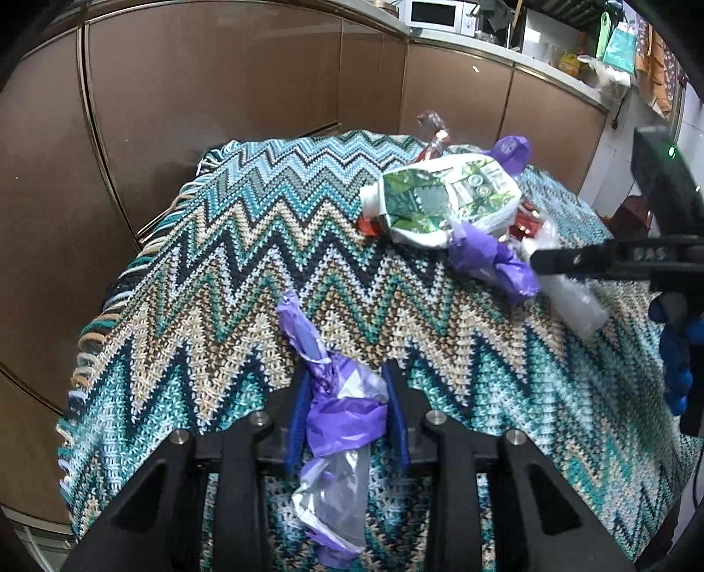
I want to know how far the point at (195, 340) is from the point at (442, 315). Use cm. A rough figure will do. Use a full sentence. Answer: distance from the point at (195, 340) to the point at (442, 315) is roughly 14 cm
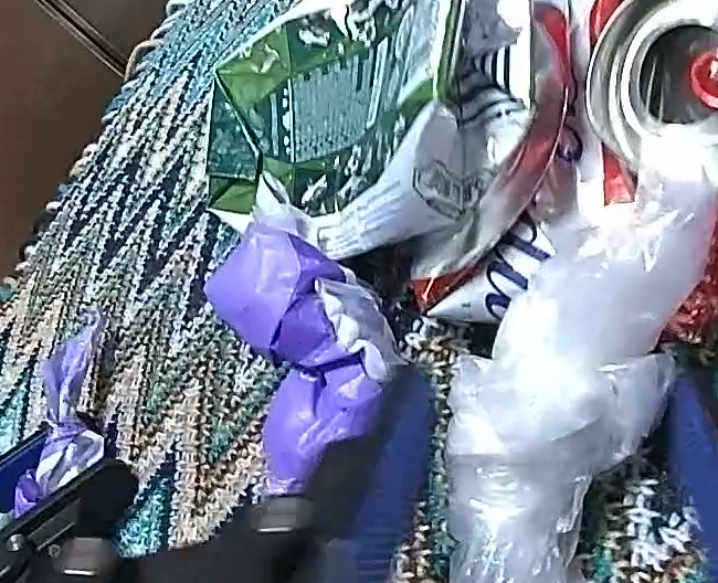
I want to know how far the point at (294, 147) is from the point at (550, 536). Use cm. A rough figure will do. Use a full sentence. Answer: distance from the point at (294, 147) to the point at (550, 536) is roughly 13 cm
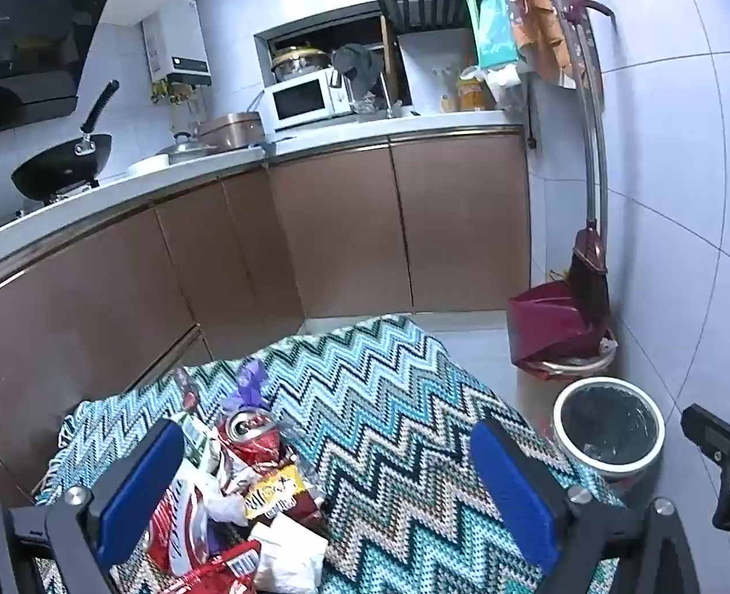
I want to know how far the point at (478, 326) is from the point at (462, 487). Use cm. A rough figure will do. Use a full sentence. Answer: distance from the point at (478, 326) to the point at (462, 487) is roughly 111 cm
